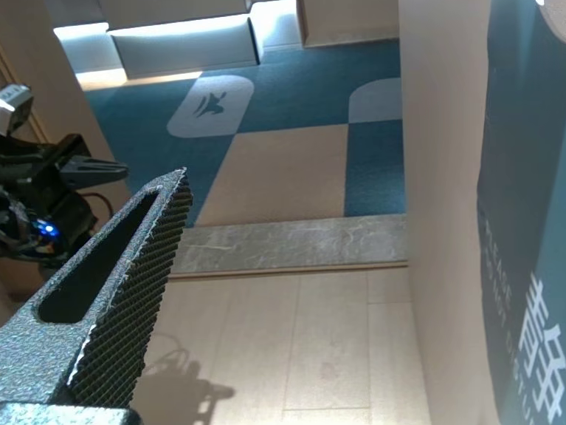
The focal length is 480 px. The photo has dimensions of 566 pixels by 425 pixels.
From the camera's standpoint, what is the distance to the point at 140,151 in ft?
7.702

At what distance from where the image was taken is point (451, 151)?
485 mm

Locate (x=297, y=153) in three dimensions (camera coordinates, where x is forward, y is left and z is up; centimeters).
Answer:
(199.5, -6.5, 24.6)

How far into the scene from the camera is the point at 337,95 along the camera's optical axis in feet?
7.755

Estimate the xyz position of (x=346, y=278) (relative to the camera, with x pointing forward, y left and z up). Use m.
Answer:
(1.346, -0.183, -0.186)

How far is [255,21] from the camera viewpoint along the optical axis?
3.024 meters

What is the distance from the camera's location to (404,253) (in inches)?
54.04

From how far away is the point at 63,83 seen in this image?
137.6 centimetres

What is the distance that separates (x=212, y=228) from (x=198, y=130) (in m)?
0.853

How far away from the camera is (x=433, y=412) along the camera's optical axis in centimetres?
90.7

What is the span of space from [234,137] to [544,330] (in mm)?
2201

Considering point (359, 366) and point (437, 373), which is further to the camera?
point (359, 366)

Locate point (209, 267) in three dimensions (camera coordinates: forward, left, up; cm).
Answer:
(153.0, 22.6, -17.2)

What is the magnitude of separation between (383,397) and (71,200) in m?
0.769

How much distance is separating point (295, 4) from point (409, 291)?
2.251 m

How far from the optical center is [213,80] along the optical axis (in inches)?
115.59

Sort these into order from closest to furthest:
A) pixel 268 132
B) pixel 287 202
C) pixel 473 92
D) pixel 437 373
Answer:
pixel 473 92, pixel 437 373, pixel 287 202, pixel 268 132

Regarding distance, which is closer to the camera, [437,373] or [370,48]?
[437,373]

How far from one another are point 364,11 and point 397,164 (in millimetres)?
1587

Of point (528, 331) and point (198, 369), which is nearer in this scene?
point (528, 331)

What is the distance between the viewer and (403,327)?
1164 mm

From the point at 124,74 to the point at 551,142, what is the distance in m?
3.372

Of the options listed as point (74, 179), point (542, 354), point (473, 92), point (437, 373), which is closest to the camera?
point (542, 354)
